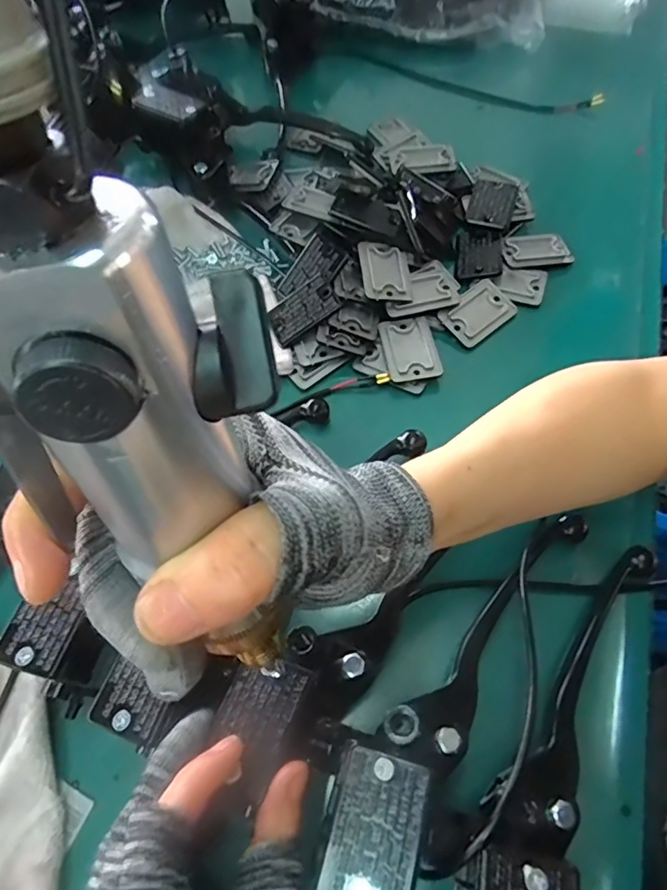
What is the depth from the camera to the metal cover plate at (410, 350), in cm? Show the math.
Edges: (405, 319), (417, 380)
Real size parallel to the image plane ~ 4.4 cm
Apparent size = sqrt((417 - 405)**2 + (380 - 319)**2) = 62 px
Focal length ~ 550 px
Distance from the camera = focal length * real size / apparent size = 550 * 4.4 / 62 = 39.0 cm
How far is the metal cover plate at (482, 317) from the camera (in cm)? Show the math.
Edges: (452, 334), (503, 293)
Real size parallel to the image plane ~ 4.8 cm
Apparent size = sqrt((503 - 452)**2 + (334 - 293)**2) = 65 px
Distance from the camera = focal length * real size / apparent size = 550 * 4.8 / 65 = 40.6 cm
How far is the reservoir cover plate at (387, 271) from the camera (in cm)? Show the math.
Edges: (384, 244), (384, 301)
Real size parallel to the image plane ~ 4.1 cm
Apparent size = 301 - 244 = 57 px
Distance from the camera = focal length * real size / apparent size = 550 * 4.1 / 57 = 39.6 cm
